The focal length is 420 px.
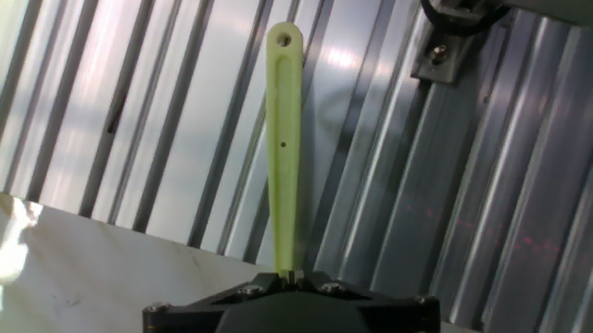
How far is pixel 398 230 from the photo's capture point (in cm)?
28.2

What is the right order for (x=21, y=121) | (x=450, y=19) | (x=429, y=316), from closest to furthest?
(x=429, y=316) → (x=450, y=19) → (x=21, y=121)

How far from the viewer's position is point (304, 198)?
28.6cm

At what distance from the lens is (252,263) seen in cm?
28.8

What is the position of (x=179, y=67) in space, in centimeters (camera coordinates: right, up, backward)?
(-8.3, 6.7, -29.1)

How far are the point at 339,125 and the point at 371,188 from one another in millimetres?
48

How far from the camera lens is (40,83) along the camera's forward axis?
29.7cm

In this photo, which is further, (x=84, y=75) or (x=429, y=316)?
(x=84, y=75)

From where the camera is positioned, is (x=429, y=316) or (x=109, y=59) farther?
(x=109, y=59)

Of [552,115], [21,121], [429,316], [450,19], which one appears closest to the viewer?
[429,316]

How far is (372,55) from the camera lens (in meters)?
0.287

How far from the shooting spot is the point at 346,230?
11.20 inches

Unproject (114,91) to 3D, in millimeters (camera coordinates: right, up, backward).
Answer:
(-129, 50, -294)

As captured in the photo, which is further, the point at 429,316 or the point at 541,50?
the point at 541,50

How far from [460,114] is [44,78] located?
28.9 centimetres

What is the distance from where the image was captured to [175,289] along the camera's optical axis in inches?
11.36

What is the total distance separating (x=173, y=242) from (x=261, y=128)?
10.0 cm

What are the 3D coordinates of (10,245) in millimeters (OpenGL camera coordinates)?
(-203, -58, -295)

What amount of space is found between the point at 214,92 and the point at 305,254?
12.8 cm

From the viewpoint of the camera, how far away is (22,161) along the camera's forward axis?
29.7 centimetres

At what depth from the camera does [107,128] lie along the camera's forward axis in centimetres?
29.5

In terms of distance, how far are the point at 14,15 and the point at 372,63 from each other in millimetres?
257

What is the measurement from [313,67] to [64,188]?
19.3 centimetres
